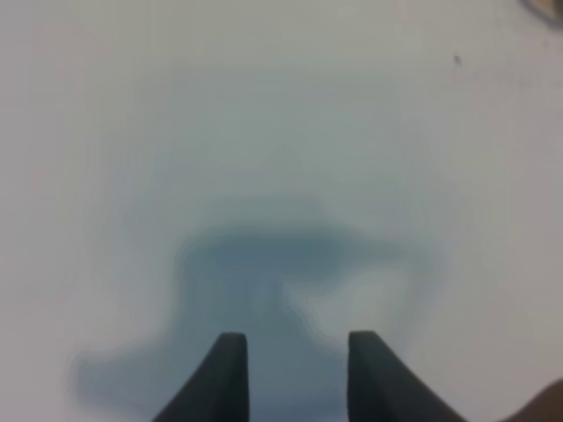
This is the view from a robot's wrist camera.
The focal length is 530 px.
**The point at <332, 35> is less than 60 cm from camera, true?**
yes

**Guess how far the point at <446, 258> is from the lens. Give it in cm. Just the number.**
34

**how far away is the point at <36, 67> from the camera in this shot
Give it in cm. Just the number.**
39

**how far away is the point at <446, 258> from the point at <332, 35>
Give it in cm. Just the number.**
18

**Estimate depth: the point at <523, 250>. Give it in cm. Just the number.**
34

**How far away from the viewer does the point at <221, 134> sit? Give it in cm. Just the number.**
37

